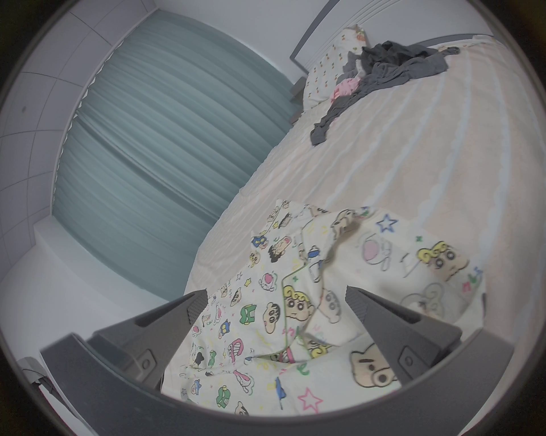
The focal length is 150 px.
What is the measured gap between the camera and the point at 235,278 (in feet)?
1.238

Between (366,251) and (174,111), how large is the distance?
177.2 cm

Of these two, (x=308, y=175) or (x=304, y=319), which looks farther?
(x=308, y=175)

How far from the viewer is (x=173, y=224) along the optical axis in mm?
1469

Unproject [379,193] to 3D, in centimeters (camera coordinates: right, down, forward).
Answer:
(15.6, -3.7, 18.6)

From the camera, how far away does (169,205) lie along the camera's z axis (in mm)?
1387

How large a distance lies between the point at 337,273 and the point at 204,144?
5.122 feet

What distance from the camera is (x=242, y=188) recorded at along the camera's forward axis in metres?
1.143

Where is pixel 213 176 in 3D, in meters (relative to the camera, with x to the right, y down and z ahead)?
(-0.600, -0.428, 1.411)

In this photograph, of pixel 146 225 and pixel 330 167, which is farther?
pixel 146 225

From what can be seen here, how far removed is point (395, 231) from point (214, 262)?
67.9cm

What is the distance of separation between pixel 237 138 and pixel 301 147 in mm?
1031

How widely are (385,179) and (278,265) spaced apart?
233mm

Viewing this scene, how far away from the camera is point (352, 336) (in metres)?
0.107

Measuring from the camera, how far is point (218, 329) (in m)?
0.301

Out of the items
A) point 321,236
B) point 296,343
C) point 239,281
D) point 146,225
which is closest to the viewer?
point 296,343

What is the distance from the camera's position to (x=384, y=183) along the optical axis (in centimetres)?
18.5

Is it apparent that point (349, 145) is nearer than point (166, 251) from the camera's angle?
Yes

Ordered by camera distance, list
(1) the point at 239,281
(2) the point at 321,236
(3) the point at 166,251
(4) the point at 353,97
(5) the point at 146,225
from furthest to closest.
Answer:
(3) the point at 166,251 > (5) the point at 146,225 > (4) the point at 353,97 > (1) the point at 239,281 > (2) the point at 321,236

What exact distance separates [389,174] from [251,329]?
33.7 centimetres

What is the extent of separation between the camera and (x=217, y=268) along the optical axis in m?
0.554

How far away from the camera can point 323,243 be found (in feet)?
0.627

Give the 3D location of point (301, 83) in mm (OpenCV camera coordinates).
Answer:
(272, -1261, 1062)
